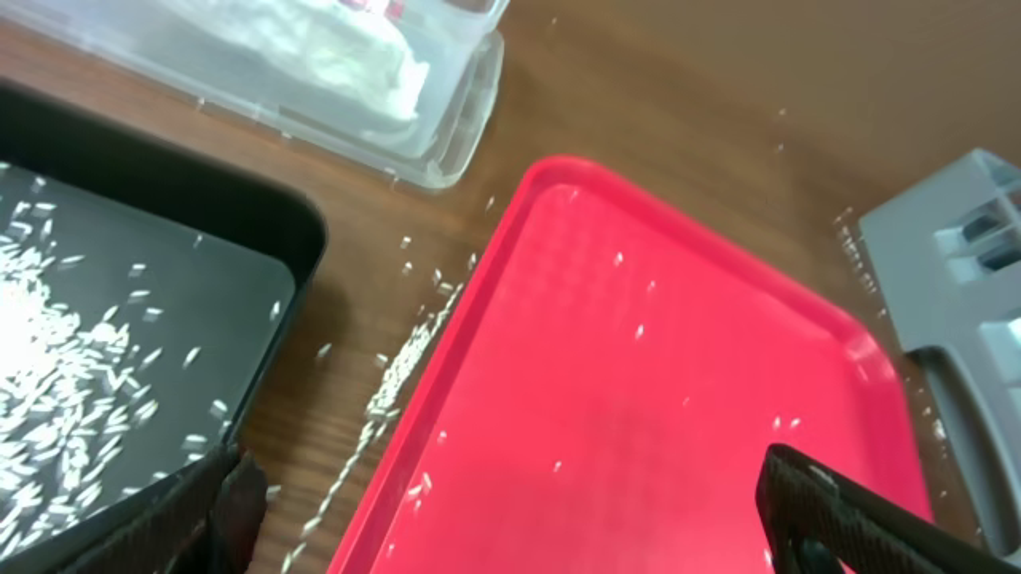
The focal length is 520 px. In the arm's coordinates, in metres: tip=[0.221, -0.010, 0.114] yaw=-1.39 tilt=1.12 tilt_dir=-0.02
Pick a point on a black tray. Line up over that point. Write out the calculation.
Black tray: pixel (165, 209)
Spot straight below the gripper: (376, 561)
Offset right in the image: about -0.114 m
Offset up in the image: about 0.129 m
Image right, in the arm's axes = (cos(yaw), sin(yaw)) = (cos(-1.39), sin(-1.39)) = (0.180, -0.984)
Image up, in the arm's axes = (-sin(yaw), cos(yaw)) = (0.984, 0.180)
Move = offset right * image right + offset up * image up = -0.114 * (0.180, -0.984) + 0.129 * (0.984, 0.180) = (0.106, 0.135) m
Goal = tip + move = (0.221, -0.010) + (0.106, 0.135) = (0.327, 0.125) m
Distance to move = sqrt(0.106^2 + 0.135^2) = 0.172 m
Already lined up (within 0.02 m)? 0.172 >= 0.02, so no
